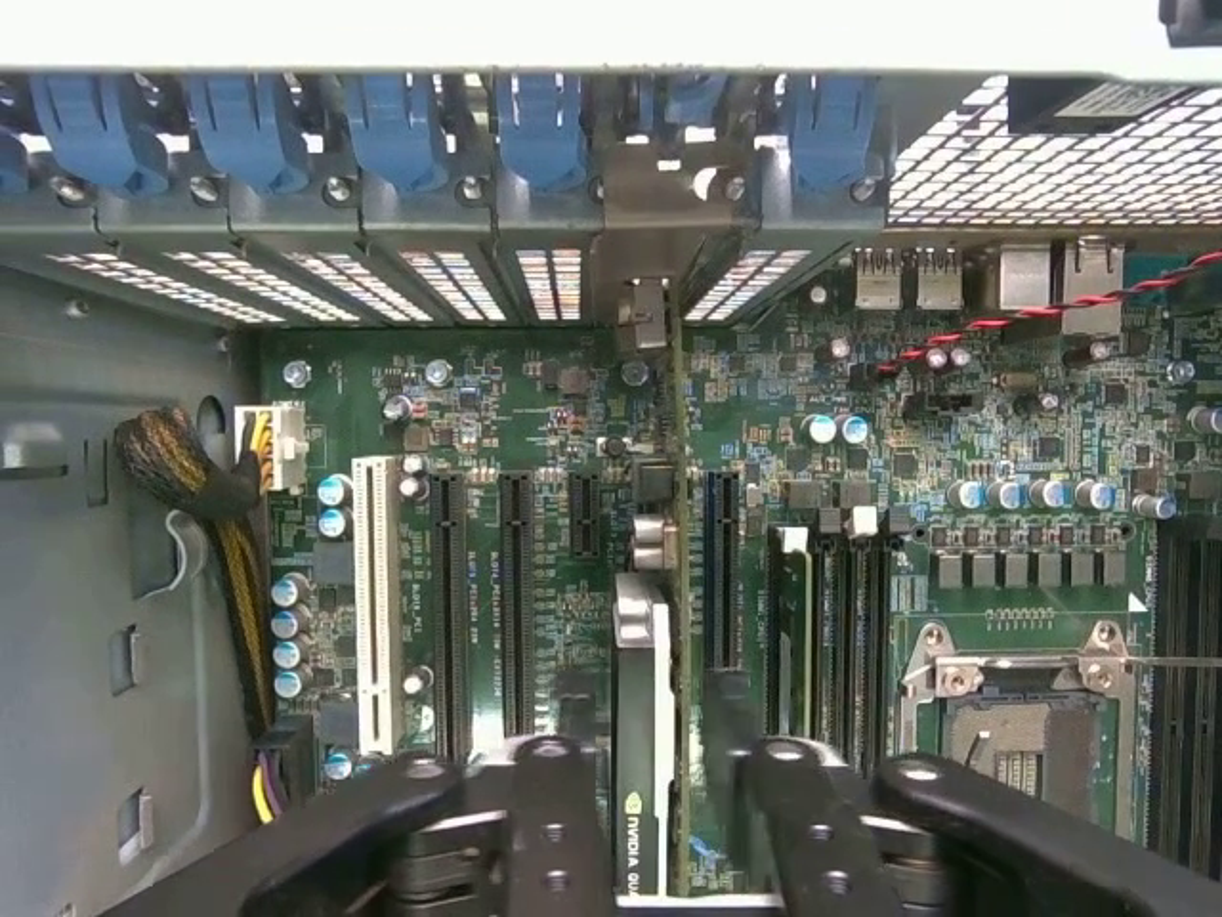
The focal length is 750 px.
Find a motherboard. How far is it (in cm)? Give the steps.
Location: (923, 549)
Edge pixels: (278, 606), (1172, 556)
Size in the image = √((1172 − 278)² + (606 − 556)²) = 895 px
Real size ≈ 27.5 cm
Distance from the camera = focal length × real size / size in the image = 750 × 27.5 / 895 = 23.0 cm
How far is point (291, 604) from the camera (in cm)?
22.1
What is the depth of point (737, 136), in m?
0.115
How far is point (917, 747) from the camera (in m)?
0.234
